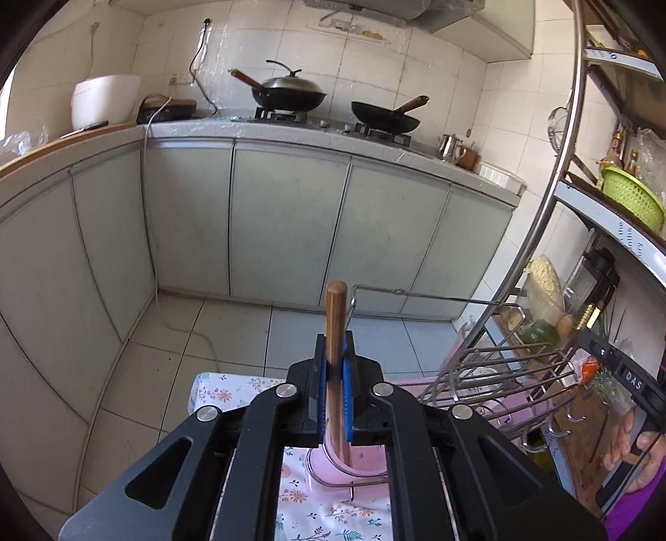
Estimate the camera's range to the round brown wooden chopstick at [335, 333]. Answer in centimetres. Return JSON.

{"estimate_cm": 9.5}

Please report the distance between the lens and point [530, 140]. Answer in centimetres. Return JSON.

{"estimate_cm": 77.8}

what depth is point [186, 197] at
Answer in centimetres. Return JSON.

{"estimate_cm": 79.0}

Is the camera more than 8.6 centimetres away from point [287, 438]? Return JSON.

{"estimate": false}

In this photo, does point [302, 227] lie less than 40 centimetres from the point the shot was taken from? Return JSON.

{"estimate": false}

